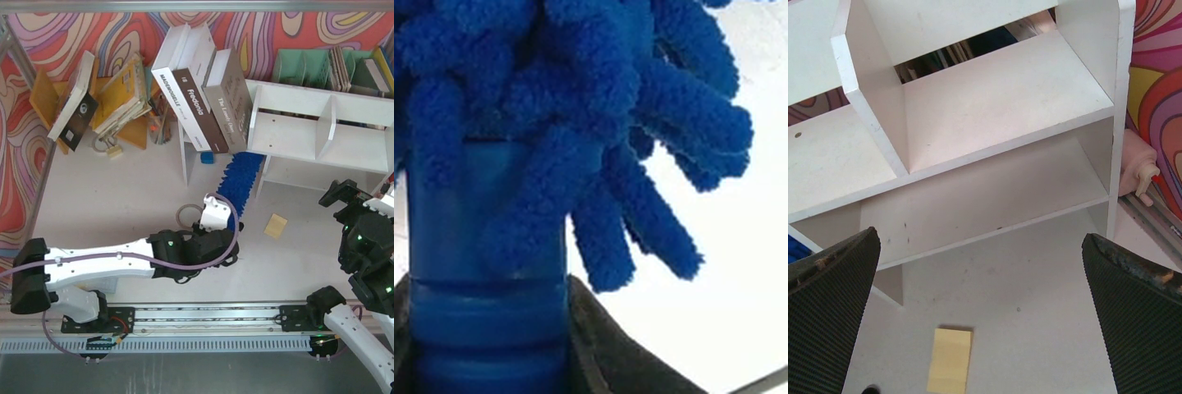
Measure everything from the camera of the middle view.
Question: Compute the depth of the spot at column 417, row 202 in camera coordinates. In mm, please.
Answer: Approximately 108 mm.

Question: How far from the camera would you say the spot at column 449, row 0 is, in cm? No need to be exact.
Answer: Approximately 9 cm.

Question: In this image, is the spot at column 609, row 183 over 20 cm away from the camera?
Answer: No

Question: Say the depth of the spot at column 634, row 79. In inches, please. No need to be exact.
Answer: I'd say 4 in.

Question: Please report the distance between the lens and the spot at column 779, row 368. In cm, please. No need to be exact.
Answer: I'd say 32 cm.

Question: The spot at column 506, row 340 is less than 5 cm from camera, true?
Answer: No

